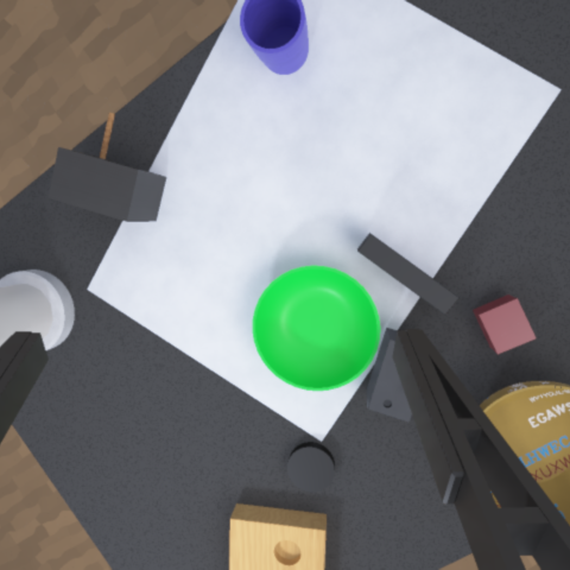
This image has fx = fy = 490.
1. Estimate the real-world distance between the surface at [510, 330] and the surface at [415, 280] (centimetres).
9.8
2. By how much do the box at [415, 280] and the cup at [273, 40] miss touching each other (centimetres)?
16.4
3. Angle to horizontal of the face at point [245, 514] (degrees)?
89
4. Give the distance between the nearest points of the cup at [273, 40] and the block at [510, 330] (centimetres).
27.8
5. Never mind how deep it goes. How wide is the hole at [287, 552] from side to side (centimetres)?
2.8
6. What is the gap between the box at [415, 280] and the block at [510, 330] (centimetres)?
2.7
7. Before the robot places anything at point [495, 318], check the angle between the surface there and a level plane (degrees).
0
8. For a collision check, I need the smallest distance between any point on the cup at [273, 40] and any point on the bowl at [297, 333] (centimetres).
17.7
